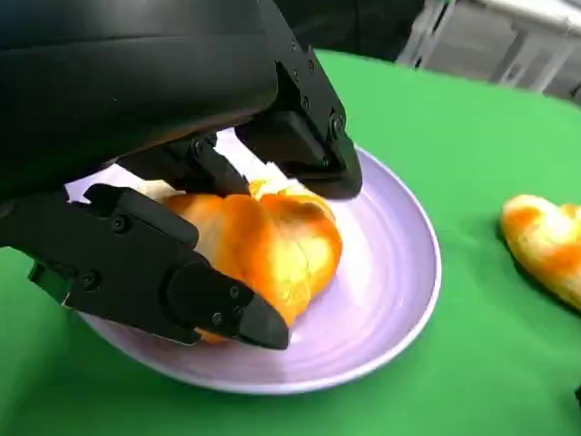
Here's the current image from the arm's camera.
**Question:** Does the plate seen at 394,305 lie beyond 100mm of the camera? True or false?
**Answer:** true

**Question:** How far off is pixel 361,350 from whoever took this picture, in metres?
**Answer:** ~0.175m

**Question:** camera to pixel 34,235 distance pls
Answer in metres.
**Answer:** ~0.071m

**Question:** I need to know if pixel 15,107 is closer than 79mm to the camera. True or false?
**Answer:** true

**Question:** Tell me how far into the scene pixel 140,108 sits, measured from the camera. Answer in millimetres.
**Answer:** ~64mm

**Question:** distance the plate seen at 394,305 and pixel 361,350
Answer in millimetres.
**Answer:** ~36mm

